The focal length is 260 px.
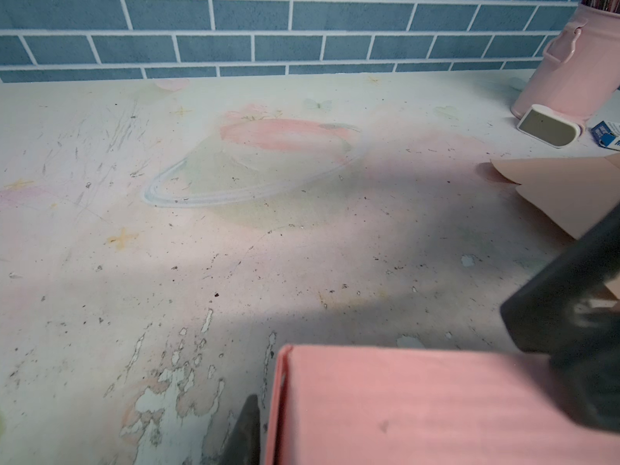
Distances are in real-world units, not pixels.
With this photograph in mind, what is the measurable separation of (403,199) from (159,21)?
45.1 cm

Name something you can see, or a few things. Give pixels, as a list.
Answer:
- doubled pink wall (420, 402)

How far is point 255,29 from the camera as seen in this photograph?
456 millimetres

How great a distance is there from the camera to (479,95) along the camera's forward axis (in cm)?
49.7

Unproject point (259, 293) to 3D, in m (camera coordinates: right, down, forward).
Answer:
(-0.038, 0.043, 0.187)

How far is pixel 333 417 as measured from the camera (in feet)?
0.211

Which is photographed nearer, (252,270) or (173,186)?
(252,270)

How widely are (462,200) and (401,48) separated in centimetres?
39.3

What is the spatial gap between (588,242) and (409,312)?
0.417 ft

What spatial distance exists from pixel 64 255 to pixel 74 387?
105mm

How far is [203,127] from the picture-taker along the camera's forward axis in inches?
13.23

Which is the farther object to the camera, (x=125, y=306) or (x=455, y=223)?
(x=455, y=223)

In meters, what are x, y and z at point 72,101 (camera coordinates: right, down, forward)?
(-0.335, -0.173, 0.345)

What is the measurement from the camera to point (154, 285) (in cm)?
17.9

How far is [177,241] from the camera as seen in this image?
8.19 inches

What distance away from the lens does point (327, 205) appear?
26.1 centimetres

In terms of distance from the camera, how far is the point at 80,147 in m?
0.279
